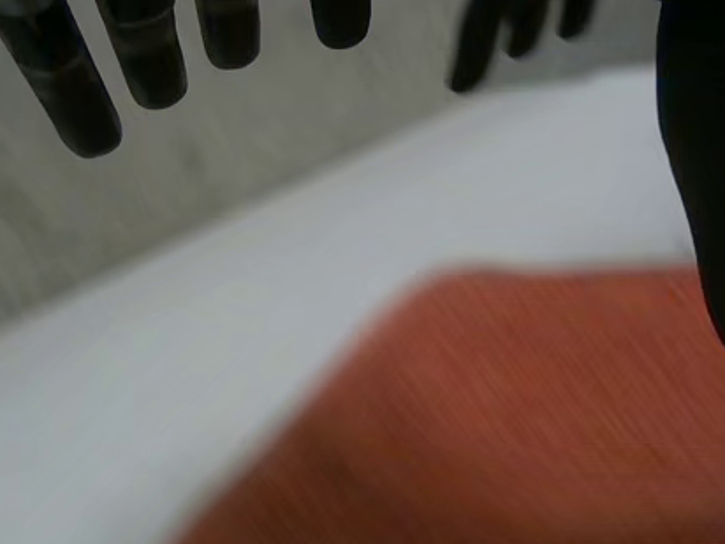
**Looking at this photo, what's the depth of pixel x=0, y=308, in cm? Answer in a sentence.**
In this image, the depth of pixel x=0, y=308 is roughly 62.4 cm.

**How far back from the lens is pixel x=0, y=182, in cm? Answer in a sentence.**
The z-distance from the camera to pixel x=0, y=182 is 61.2 cm.

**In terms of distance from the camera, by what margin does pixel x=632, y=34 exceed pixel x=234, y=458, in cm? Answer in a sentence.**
Depth-wise, pixel x=632, y=34 exceeds pixel x=234, y=458 by 84.6 cm.

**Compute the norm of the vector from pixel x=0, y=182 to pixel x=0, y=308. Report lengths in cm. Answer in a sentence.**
Going straight from pixel x=0, y=182 to pixel x=0, y=308 covers 11.4 cm.

